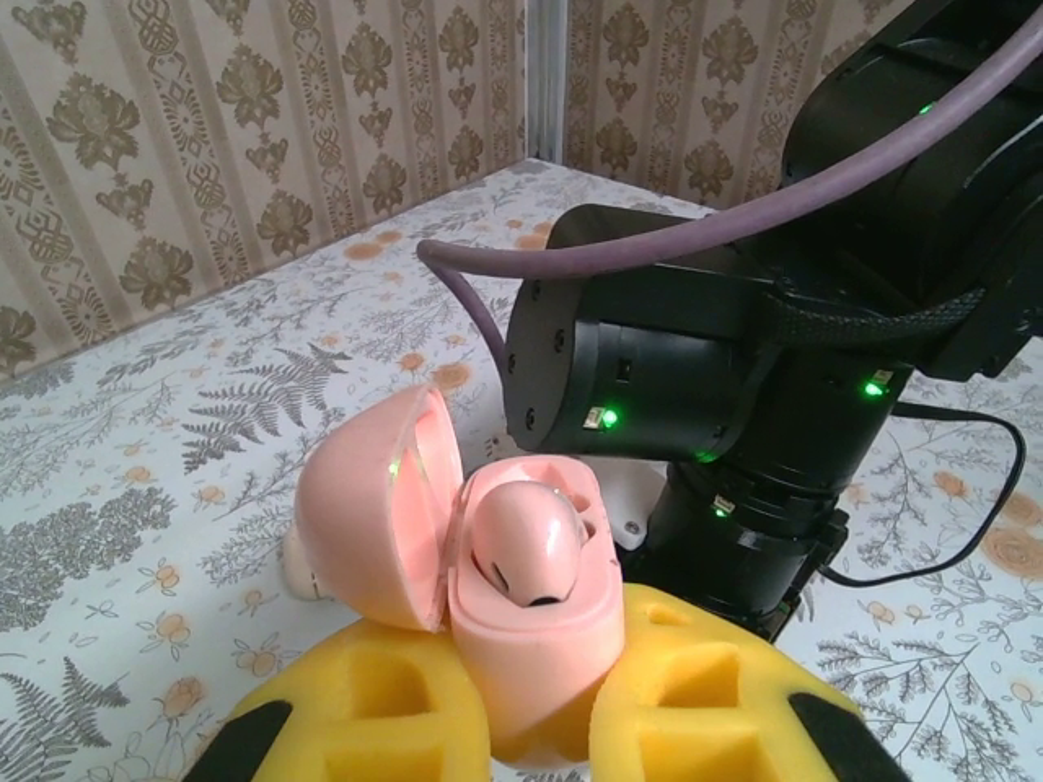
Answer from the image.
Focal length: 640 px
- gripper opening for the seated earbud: 0.013 m
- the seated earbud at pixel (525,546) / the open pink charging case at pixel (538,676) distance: 0.013 m
